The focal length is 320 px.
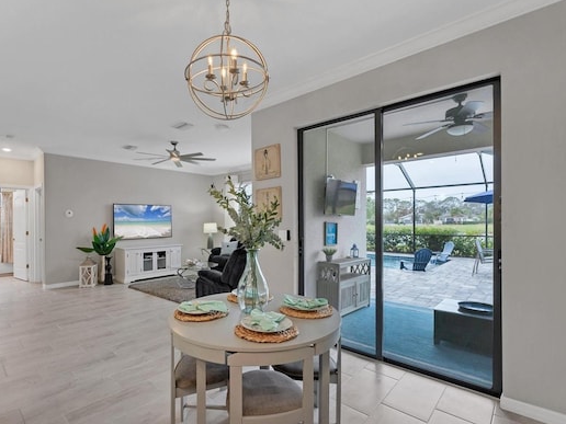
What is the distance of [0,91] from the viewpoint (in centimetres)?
312

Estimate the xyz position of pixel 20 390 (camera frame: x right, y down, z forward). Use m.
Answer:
(-1.96, 1.34, 2.20)

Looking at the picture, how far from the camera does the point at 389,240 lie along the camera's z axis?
2929mm

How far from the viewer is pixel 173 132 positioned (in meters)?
4.77

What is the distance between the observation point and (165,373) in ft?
8.40

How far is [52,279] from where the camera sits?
5.67 m

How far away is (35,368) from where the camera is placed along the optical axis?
2542 millimetres

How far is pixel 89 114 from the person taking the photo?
12.7 feet

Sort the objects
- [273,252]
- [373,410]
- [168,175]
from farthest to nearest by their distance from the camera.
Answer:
[168,175] > [273,252] > [373,410]

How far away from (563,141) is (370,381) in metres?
2.06

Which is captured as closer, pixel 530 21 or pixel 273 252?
pixel 530 21

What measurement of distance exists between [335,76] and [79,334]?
3.82 m

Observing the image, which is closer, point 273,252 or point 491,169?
point 491,169

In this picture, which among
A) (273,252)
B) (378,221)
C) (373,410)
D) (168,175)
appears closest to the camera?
(373,410)

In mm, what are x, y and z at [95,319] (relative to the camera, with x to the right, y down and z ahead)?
(-2434, 1398, 3906)

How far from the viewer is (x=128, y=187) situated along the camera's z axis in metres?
6.90

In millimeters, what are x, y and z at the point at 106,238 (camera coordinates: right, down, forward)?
(-3540, 534, 6087)

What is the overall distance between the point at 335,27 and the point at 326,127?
1.10m

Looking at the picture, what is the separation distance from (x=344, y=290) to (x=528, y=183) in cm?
194

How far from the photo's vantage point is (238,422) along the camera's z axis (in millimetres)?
1334

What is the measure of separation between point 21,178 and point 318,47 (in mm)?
6828

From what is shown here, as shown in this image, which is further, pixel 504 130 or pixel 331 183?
pixel 331 183

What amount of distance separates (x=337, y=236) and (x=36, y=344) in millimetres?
3395
